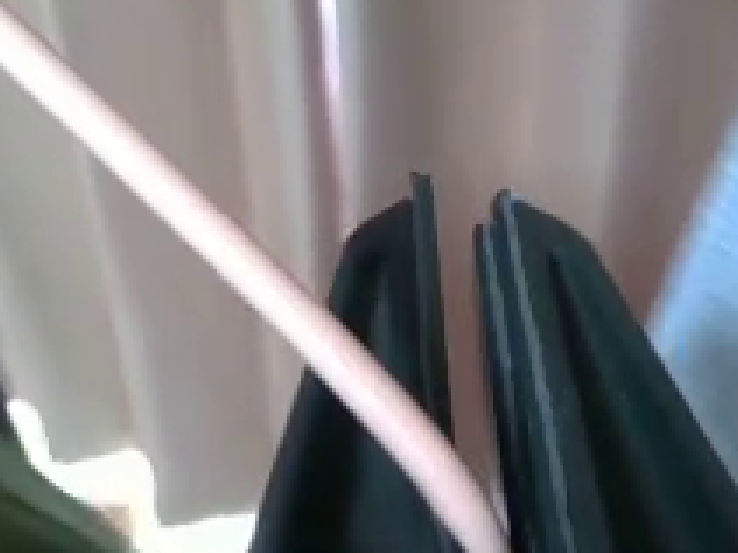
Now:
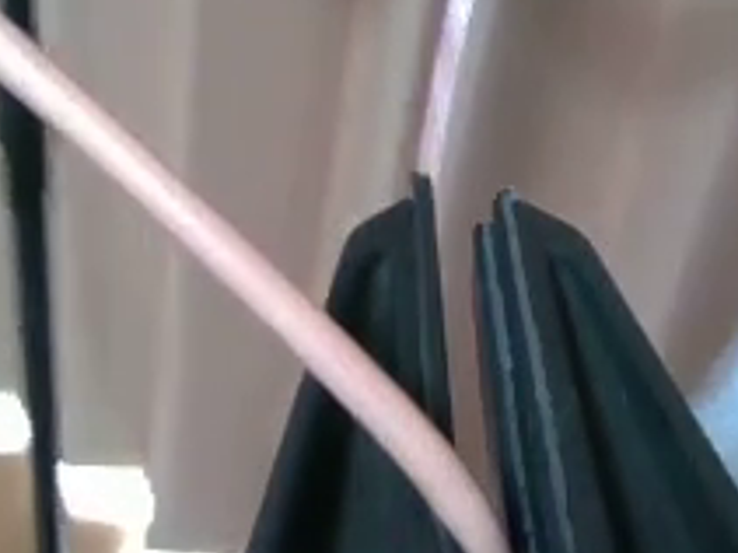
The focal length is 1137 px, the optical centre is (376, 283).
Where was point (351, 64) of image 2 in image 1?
[226, 0]
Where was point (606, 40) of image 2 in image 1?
out of view
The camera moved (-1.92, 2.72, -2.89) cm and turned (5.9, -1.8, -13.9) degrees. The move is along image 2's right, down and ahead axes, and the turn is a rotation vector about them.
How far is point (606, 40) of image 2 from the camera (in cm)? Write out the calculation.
Match in image 1: out of view, so can't triangulate
Depth by eye: about 66.9 cm
